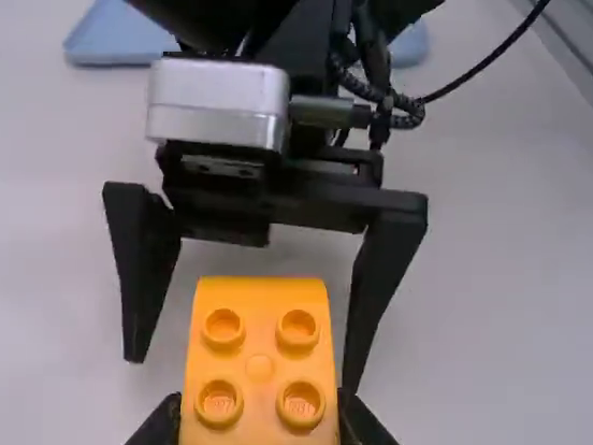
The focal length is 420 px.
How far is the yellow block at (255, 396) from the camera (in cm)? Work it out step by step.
Actual size ≈ 3.2 cm
Endpoints: (183, 396), (336, 396)
Apparent size = 336 - 183 = 153 px
Depth = focal length × actual size / apparent size = 420 × 3.2 / 153 = 8.8 cm
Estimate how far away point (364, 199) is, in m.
0.17
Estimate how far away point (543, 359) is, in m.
0.22
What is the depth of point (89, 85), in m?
0.41
